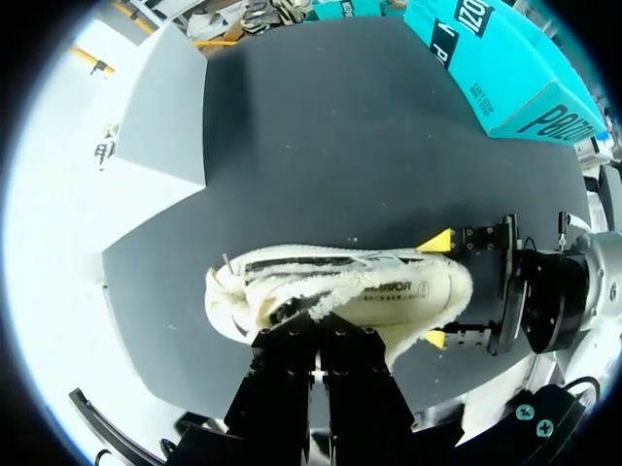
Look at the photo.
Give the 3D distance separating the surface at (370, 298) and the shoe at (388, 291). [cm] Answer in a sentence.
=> From the surface at (370, 298) to the shoe at (388, 291) it is 1.8 cm.
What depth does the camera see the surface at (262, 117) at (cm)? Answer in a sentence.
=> Seen from the camera, the surface at (262, 117) lies at a depth of 22.4 cm.
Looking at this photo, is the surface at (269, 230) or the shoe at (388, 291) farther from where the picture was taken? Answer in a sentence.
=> Comparing the surface at (269, 230) with the shoe at (388, 291), the object at greater depth is the surface at (269, 230).
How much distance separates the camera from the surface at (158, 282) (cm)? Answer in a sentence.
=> In camera coordinates, the surface at (158, 282) has a depth of 24.7 cm.
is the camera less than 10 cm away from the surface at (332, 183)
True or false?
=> false
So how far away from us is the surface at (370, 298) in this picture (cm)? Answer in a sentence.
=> Along the camera's viewing axis, the surface at (370, 298) is 18.8 cm out.
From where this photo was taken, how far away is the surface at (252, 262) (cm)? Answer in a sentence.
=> The estimated depth of the surface at (252, 262) from the camera is 18.0 cm.
